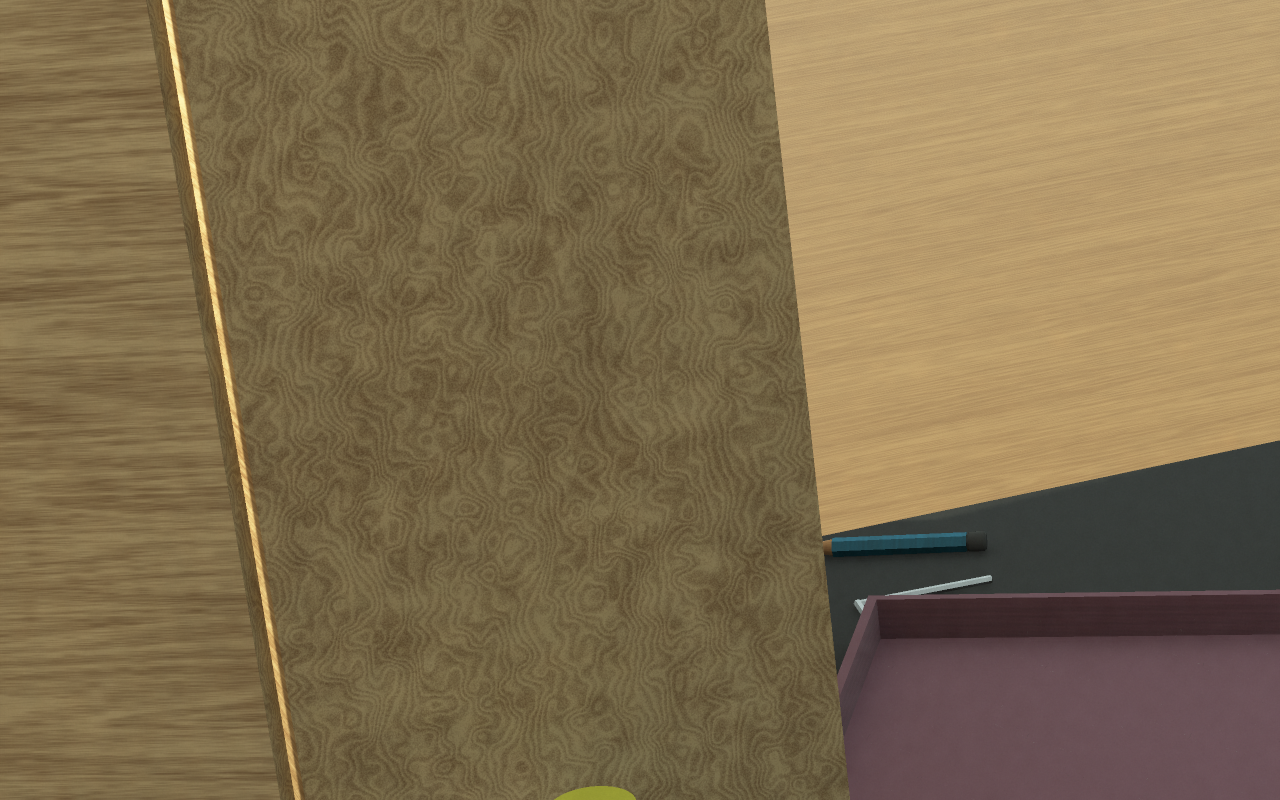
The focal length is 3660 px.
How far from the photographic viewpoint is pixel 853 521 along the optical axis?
3.639 m

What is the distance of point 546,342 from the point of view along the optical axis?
119.5 centimetres

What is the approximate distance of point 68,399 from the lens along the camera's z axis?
1166mm

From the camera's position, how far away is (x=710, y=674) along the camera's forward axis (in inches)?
49.38

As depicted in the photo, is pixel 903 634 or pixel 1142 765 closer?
pixel 1142 765

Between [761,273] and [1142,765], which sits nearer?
[761,273]

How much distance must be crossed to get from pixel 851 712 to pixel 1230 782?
17.3 cm

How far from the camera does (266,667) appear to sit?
1198 millimetres

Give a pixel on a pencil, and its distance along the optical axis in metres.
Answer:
(906, 544), 1.694 metres

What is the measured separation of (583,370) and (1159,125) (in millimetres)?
3627

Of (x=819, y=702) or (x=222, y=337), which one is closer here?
(x=222, y=337)

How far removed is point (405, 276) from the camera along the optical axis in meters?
1.171

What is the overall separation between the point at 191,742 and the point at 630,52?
0.268 m

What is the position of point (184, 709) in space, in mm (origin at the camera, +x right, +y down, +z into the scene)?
(-149, 101, 1201)

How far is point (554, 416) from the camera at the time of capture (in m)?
1.204

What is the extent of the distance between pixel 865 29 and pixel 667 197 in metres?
4.193

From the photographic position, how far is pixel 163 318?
114.9 cm

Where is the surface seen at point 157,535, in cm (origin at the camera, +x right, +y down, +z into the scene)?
(-15.5, 4.4, 117.8)
